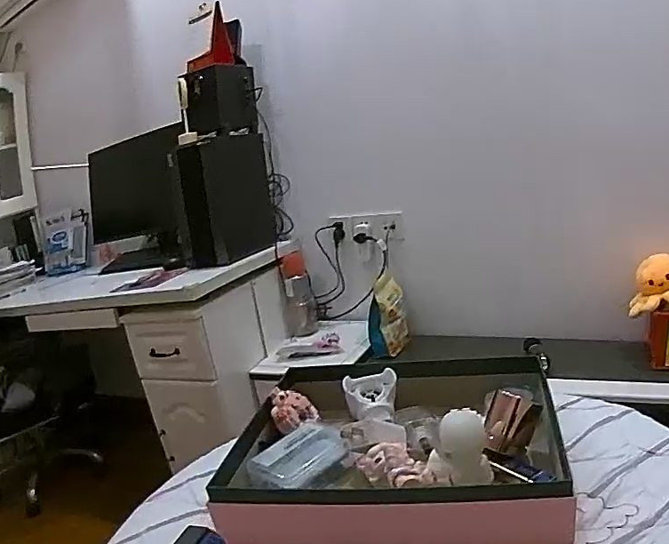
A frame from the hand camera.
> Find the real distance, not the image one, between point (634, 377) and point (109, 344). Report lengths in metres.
2.11
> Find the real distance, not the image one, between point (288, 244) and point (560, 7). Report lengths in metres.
1.08
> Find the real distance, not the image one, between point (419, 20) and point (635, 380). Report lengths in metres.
1.16
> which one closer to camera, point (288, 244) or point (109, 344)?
point (288, 244)
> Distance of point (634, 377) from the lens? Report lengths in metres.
1.18
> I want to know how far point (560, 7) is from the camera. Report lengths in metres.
1.31
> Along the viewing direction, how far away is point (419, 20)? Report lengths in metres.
1.49
